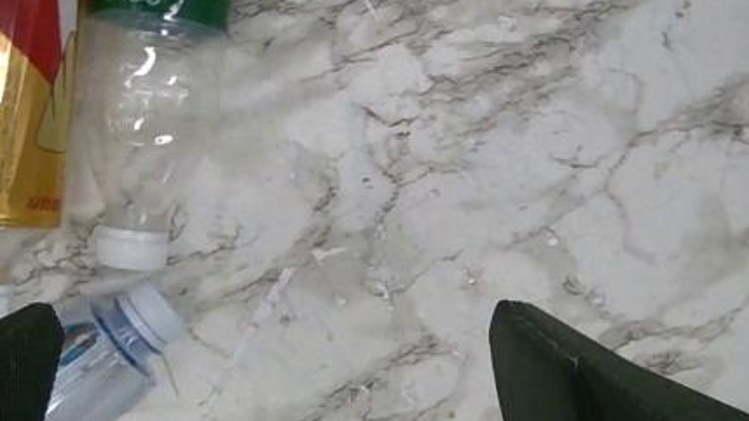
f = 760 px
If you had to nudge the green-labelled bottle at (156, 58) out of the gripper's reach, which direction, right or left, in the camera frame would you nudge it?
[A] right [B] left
[B]
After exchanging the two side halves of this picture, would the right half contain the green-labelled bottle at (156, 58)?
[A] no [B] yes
[B]
